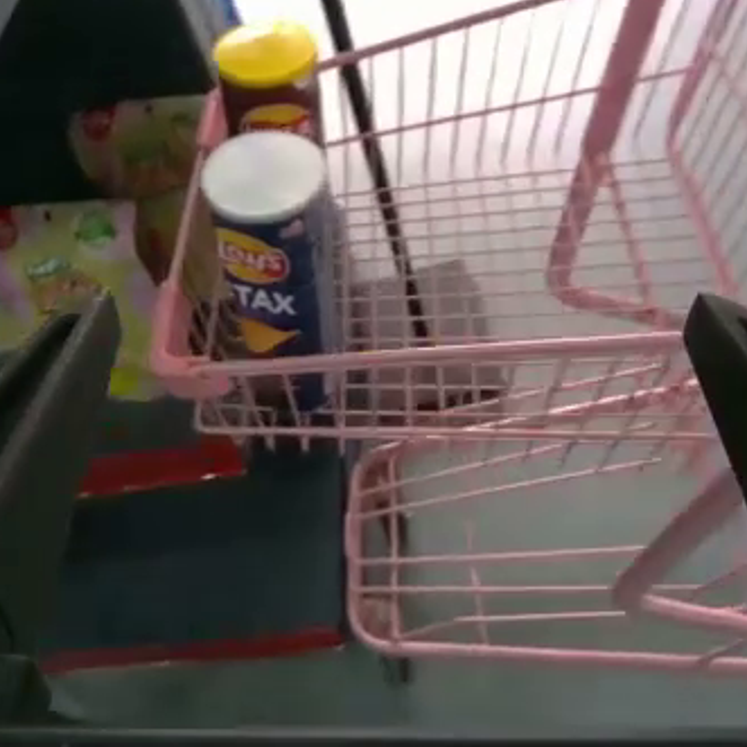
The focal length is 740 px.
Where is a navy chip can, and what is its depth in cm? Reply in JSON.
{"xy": [262, 179], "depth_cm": 39.9}
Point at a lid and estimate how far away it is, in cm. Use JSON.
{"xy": [267, 48], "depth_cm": 47.7}
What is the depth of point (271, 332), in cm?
47.5
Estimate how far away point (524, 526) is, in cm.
109.4
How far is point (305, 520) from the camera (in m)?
1.013
